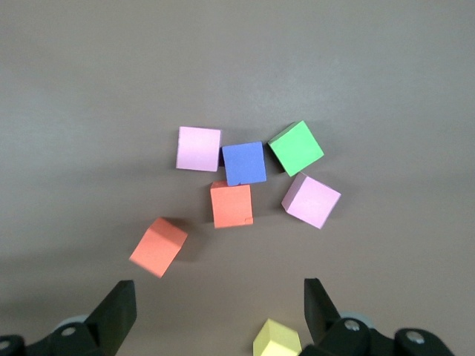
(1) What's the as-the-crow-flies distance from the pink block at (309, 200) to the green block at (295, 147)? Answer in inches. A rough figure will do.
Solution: 3 inches
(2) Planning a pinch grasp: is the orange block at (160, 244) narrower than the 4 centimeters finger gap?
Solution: no
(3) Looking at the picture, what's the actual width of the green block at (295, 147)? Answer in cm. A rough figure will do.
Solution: 6 centimeters
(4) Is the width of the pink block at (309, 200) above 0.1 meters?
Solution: no
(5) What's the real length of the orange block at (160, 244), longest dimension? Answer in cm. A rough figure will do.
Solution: 8 centimeters
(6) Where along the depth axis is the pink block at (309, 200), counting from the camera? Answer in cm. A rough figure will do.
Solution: 43 centimeters
